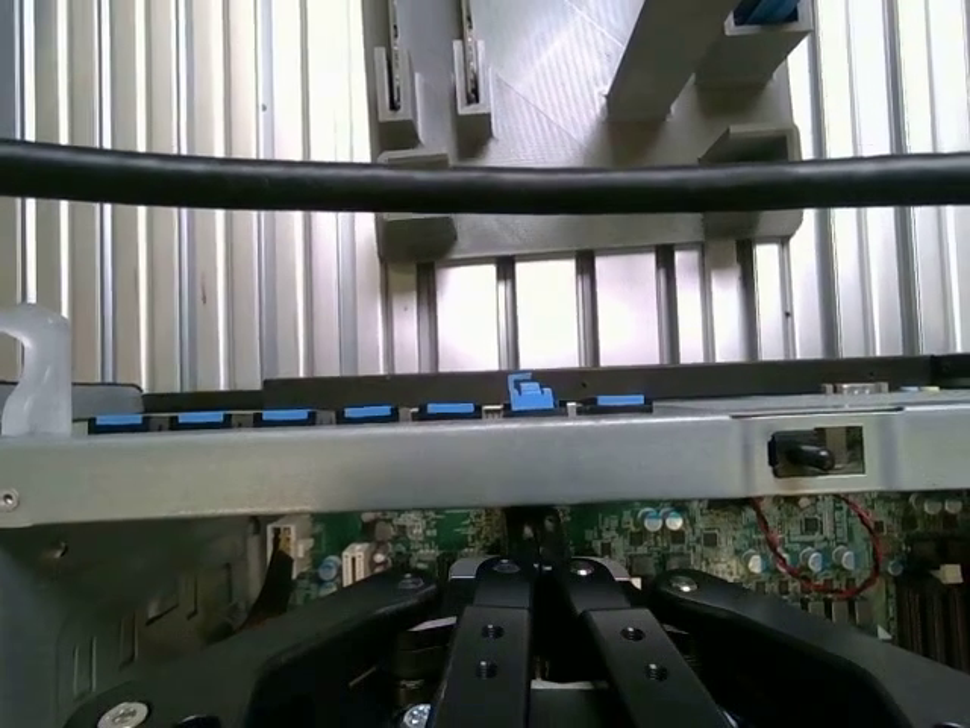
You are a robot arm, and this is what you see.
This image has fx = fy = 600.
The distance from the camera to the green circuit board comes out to twenty-seven centimetres.
